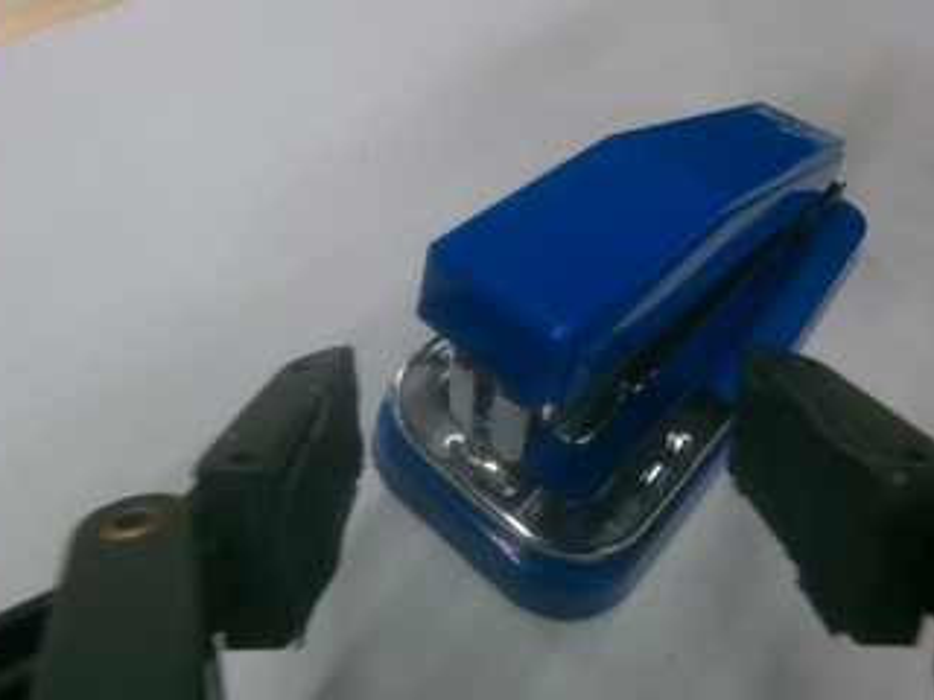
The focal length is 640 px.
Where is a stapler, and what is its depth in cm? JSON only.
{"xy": [664, 255], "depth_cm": 8.7}
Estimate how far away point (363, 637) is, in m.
0.107
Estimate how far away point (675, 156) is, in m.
0.104
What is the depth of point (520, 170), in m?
0.189
